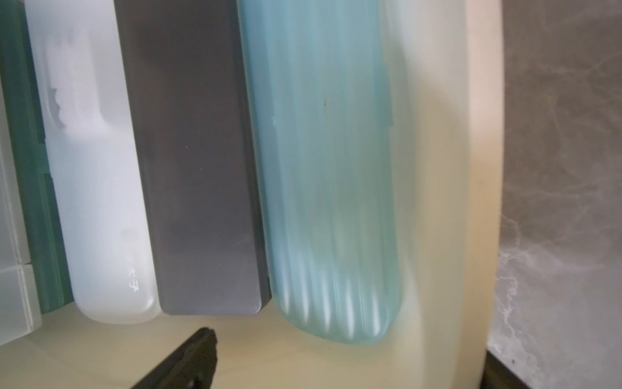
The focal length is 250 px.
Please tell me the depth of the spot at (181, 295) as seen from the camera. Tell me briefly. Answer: It's about 155 mm away.
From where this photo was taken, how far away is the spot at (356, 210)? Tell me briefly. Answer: The camera is 125 mm from the spot at (356, 210).
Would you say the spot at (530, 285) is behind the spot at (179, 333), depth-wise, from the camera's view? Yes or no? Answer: no
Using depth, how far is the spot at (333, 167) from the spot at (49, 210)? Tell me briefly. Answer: Somewhere around 194 mm.
